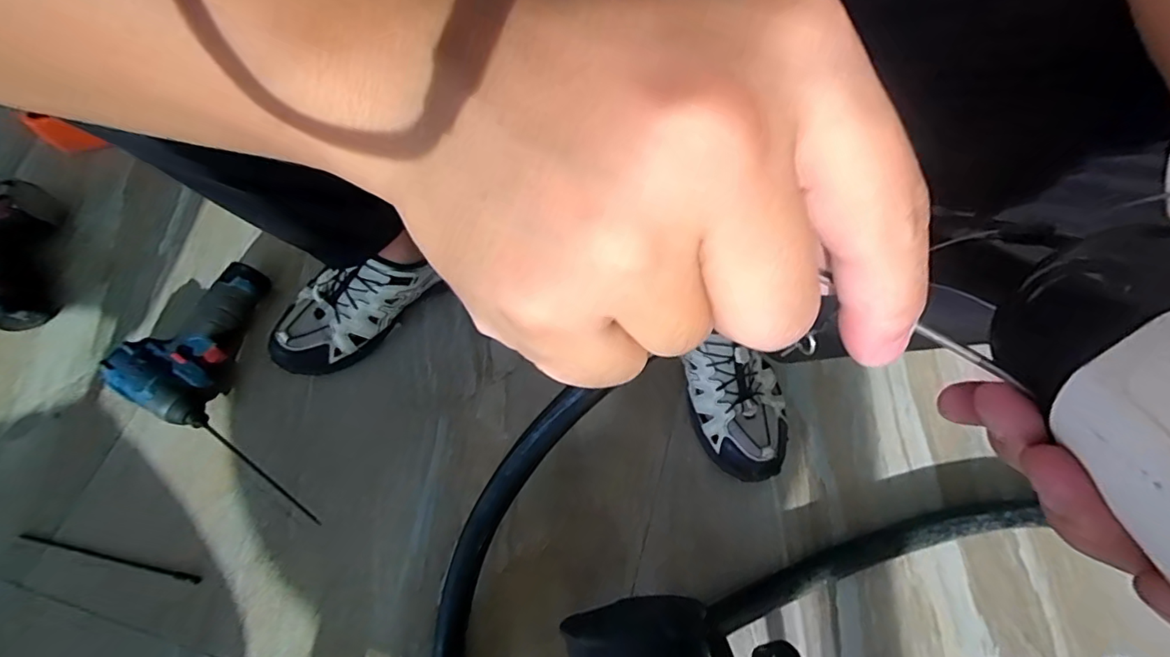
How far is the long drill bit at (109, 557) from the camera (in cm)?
54.7
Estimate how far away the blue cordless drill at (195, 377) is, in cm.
59.9
